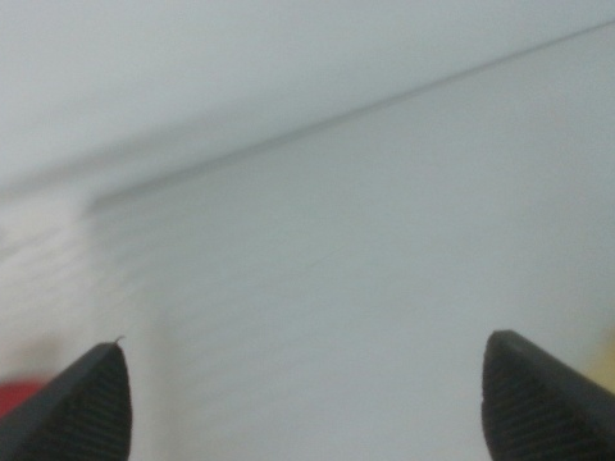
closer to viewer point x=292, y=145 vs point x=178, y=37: Point x=178, y=37
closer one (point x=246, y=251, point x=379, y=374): Point x=379, y=374
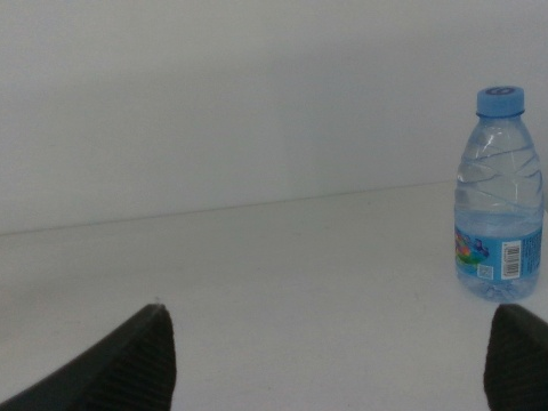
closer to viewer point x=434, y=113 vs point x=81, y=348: Point x=81, y=348
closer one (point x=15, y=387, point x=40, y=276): Point x=15, y=387
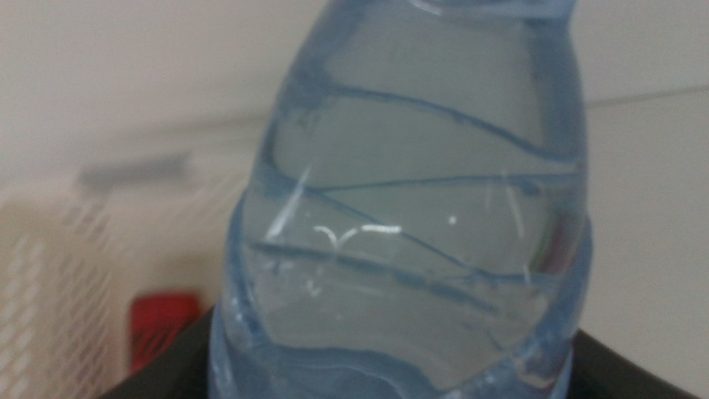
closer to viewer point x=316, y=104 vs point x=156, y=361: Point x=156, y=361
